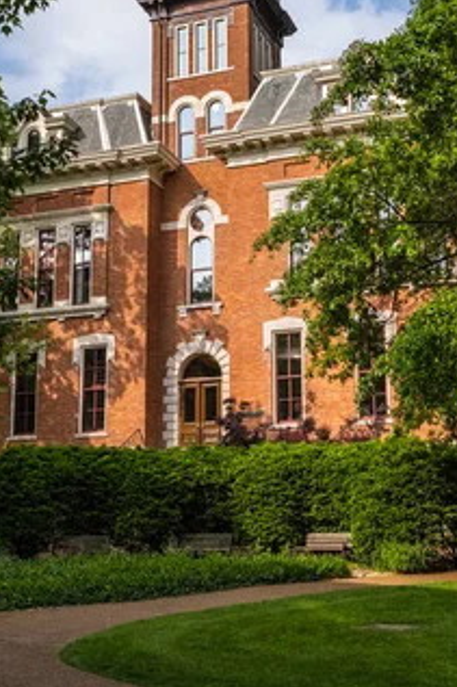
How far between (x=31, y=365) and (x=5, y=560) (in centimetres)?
700

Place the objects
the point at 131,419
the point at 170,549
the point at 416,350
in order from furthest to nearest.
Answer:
the point at 131,419, the point at 170,549, the point at 416,350

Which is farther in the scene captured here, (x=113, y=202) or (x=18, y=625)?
(x=113, y=202)

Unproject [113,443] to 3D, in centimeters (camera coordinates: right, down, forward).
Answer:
(-342, 295, 2913)

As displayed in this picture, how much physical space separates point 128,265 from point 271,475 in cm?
1165

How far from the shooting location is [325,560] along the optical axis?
17.6 meters

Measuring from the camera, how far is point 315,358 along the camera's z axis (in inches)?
674

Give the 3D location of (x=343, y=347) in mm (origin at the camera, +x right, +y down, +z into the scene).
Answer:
(1874, 65, 15961)

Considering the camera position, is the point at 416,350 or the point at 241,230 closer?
the point at 416,350

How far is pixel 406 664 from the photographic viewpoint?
9.05m

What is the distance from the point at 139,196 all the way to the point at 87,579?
17.1 metres

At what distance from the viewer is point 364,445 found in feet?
65.2

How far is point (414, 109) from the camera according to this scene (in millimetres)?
11803

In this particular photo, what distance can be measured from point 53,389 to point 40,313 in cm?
250

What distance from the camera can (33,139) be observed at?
8.67 m

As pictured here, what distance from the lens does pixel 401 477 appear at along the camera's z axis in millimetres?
18118

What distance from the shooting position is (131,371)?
1159 inches

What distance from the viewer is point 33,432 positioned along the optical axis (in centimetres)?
3071

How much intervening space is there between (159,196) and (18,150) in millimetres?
22319

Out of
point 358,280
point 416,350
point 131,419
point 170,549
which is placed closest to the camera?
point 416,350

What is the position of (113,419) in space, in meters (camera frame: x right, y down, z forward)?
(-3.46, 2.27, 29.48)

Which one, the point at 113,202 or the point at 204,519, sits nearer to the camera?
the point at 204,519

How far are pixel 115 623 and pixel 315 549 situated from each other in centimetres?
762
